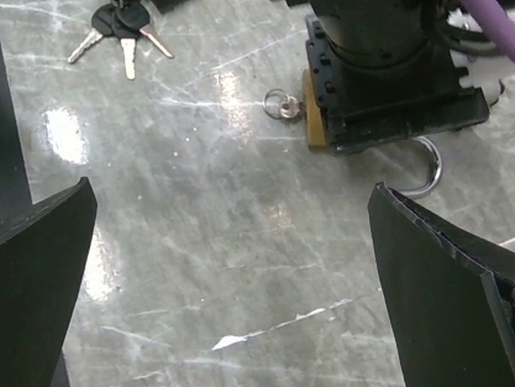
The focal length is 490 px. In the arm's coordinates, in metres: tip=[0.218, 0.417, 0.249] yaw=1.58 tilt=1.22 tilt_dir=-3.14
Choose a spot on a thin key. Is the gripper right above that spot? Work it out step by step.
Thin key: pixel (135, 16)
Going straight down, the gripper lands at: (234, 264)
Gap right in the picture ≈ -0.088 m
Gap up in the picture ≈ 0.204 m
Picture right, in the arm's axes = (cos(yaw), sin(yaw)) = (cos(1.58), sin(1.58)) = (-0.009, 1.000)
Picture up, in the arm's axes = (-sin(yaw), cos(yaw)) = (-1.000, -0.009)
Move = gap right · picture right + gap up · picture up = -0.088 · (-0.009, 1.000) + 0.204 · (-1.000, -0.009) = (-0.203, -0.090) m
Target = tip + move = (0.218, 0.417) + (-0.203, -0.090) = (0.015, 0.327) m
Length of the move = √((-0.203)² + (-0.090)²) = 0.222 m
Lined up (within 0.02 m)? 0.222 ≥ 0.02, so no
